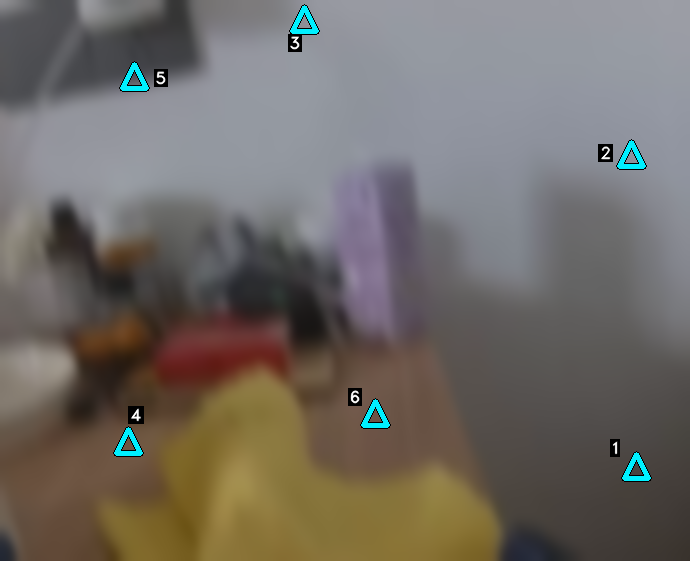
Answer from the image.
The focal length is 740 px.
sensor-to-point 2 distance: 23.8 inches
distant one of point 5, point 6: Point 5
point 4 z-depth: 16.2 inches
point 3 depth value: 22.1 inches
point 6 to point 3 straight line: 12.5 inches
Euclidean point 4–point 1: 20.2 inches
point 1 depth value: 27.3 inches
